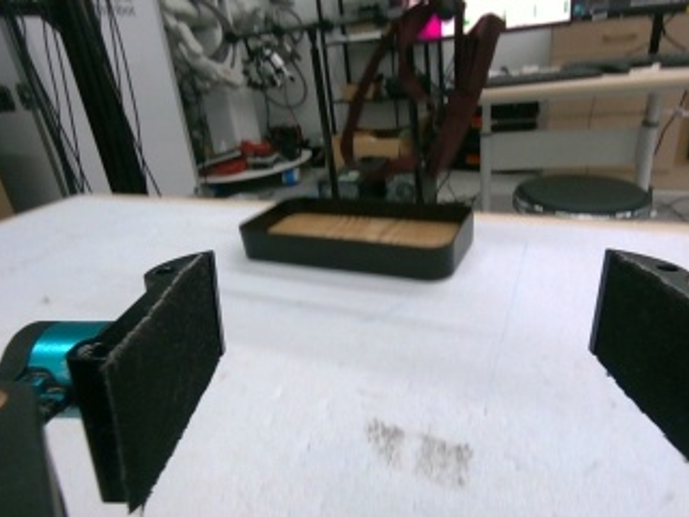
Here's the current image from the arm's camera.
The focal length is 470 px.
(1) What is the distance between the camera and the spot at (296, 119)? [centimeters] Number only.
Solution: 348.6
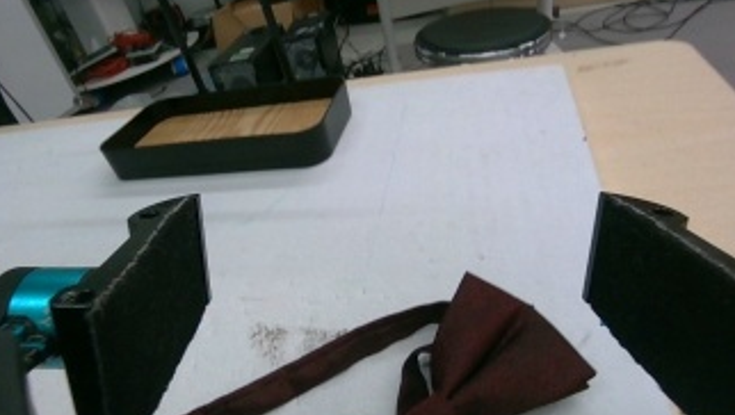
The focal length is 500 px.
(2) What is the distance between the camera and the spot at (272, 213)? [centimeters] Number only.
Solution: 32.2
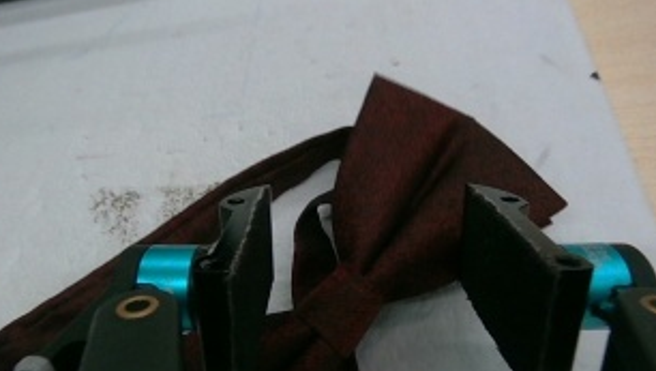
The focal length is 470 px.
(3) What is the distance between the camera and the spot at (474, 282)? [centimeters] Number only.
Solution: 9.1
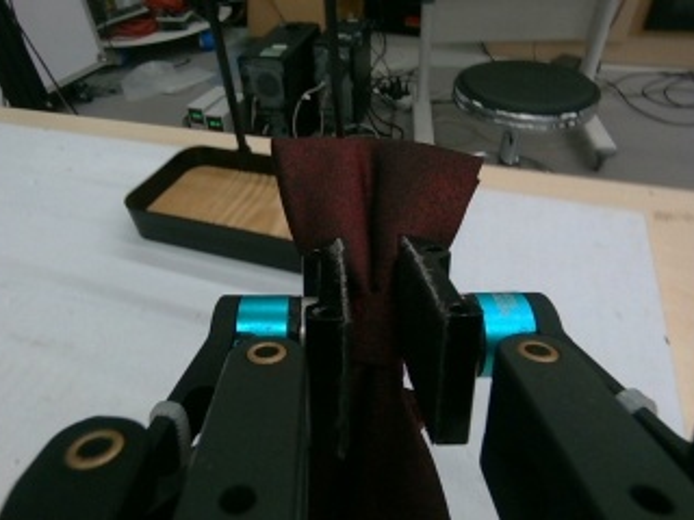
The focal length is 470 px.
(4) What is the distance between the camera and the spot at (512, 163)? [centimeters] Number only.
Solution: 130.2
